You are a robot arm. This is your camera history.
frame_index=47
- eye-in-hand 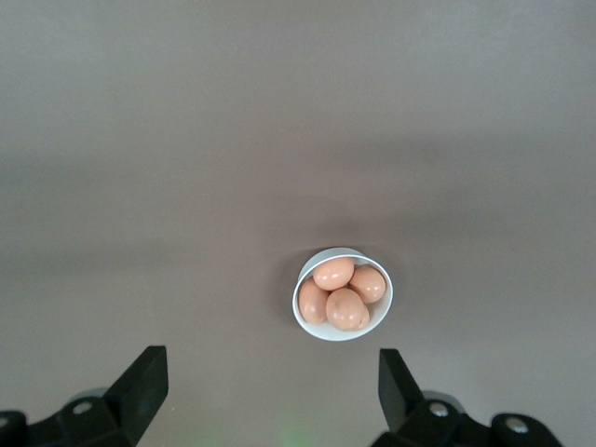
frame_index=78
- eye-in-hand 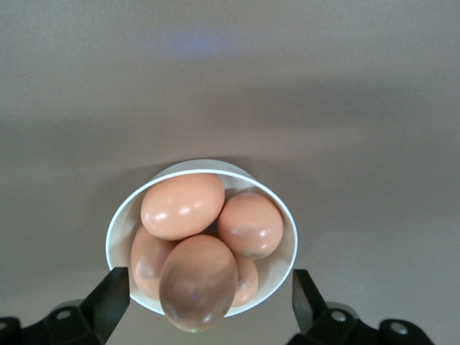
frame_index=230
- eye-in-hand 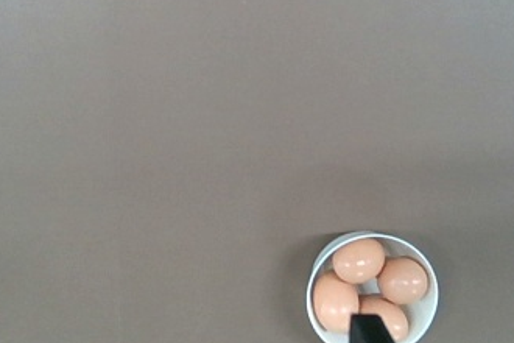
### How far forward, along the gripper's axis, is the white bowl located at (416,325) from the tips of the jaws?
14.0 in

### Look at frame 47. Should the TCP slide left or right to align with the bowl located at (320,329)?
right

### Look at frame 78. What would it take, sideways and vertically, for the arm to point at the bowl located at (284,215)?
1.7 in to the right; 1.3 in up

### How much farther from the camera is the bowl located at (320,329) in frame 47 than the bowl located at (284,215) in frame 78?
10.0 in

